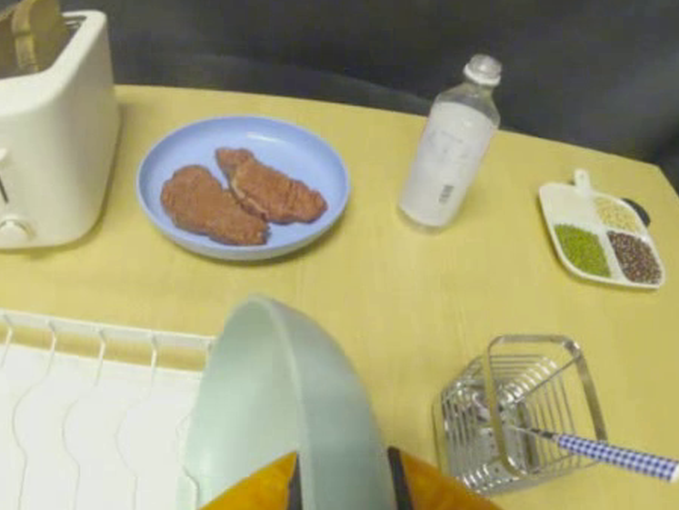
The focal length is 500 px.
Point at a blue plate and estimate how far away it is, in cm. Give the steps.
Pixel: (247, 135)
Endpoints: (138, 189), (350, 189)
Size in pixels = 350 - 138 = 212 px
Actual size ≈ 20.3 cm
Distance = focal length * actual size / size in pixels = 500 * 20.3 / 212 = 47.9 cm
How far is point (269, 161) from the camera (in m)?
0.497
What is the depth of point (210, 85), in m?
0.723
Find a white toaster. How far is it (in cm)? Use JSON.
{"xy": [24, 133], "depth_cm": 28.2}
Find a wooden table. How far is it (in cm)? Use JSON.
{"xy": [375, 307], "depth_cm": 41.0}
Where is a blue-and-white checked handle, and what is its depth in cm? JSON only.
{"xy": [610, 454], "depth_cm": 22.7}
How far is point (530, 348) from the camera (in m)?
0.410
